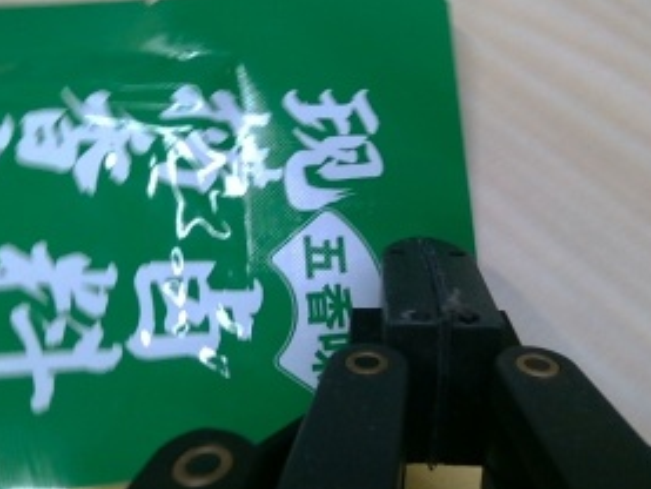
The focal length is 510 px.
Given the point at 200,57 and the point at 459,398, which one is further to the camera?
the point at 200,57

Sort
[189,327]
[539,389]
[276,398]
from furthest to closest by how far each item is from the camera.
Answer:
[189,327] → [276,398] → [539,389]

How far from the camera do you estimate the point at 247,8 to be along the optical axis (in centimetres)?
13.3

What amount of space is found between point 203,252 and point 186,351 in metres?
0.023

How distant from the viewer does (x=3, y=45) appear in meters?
0.133

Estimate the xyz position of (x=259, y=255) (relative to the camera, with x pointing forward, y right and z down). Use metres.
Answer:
(0.124, -0.015, 0.003)

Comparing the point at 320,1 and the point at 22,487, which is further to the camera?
the point at 320,1

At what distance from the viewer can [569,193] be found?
127 millimetres

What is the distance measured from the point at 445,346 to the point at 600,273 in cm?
7.2

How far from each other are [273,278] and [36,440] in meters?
0.062

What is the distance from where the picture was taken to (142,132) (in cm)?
12.9

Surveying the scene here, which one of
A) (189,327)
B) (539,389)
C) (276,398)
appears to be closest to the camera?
(539,389)

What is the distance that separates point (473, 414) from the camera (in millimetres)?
75

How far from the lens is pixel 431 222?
0.125 meters

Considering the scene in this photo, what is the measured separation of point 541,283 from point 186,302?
8.6 cm

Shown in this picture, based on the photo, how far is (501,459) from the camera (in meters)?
0.069

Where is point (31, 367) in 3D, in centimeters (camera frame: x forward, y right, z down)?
(11.5, -6.3, 2.6)

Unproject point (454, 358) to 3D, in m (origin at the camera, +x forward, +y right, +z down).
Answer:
(0.074, 0.019, 0.017)

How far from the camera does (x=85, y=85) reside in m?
0.131

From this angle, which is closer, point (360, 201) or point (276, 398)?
point (276, 398)

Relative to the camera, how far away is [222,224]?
125 millimetres

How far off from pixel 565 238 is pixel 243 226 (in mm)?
80

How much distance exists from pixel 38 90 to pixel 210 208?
52 mm
